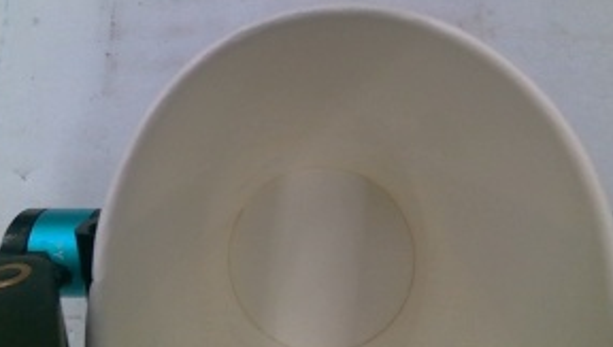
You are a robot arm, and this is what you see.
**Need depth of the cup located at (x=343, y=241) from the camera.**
The camera is 11.8 cm from the cup located at (x=343, y=241).

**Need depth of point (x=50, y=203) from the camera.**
The camera is 14.2 cm from point (x=50, y=203).

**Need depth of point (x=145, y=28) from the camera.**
The camera is 15.0 cm from point (x=145, y=28).

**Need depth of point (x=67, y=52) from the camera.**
The camera is 14.9 cm from point (x=67, y=52).

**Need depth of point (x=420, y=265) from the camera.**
The camera is 10.8 cm from point (x=420, y=265).

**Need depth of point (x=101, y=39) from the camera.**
The camera is 15.0 cm from point (x=101, y=39).

